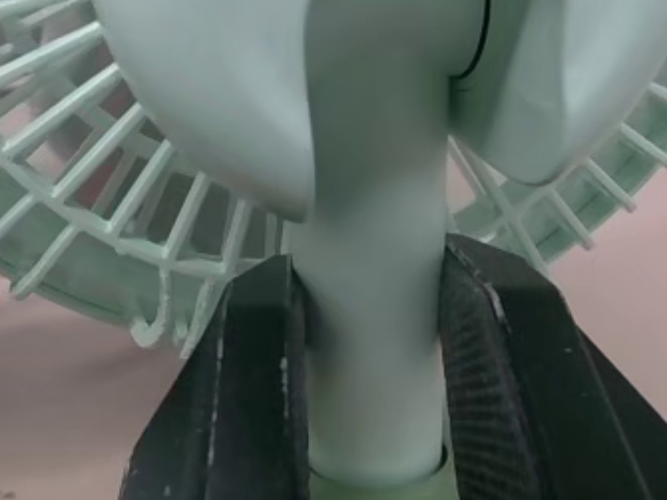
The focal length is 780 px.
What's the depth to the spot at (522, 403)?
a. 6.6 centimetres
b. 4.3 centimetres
a
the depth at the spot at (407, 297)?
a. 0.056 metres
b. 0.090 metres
b
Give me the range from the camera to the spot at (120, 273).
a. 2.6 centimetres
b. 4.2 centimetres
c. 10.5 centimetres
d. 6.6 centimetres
c
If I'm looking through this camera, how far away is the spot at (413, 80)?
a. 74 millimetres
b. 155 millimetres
a
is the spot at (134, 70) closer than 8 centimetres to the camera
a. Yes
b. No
a
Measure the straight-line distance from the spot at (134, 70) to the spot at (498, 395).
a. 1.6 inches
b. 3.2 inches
a
